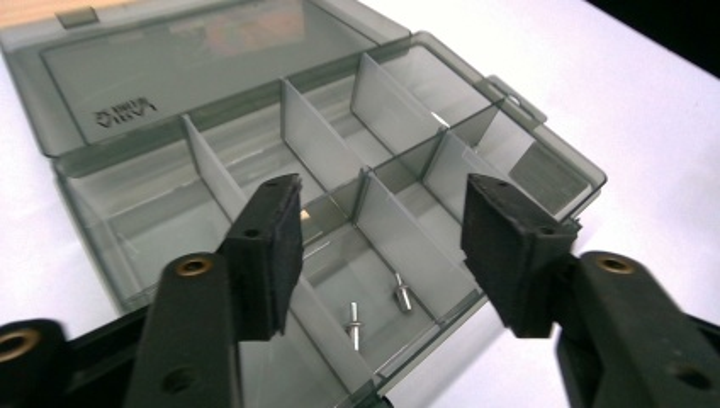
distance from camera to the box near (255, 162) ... 19.4 centimetres
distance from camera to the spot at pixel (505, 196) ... 9.3 centimetres
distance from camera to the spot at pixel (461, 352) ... 15.8 centimetres
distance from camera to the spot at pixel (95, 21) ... 22.9 centimetres
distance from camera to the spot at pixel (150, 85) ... 20.7 centimetres
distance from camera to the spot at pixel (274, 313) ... 7.8 centimetres
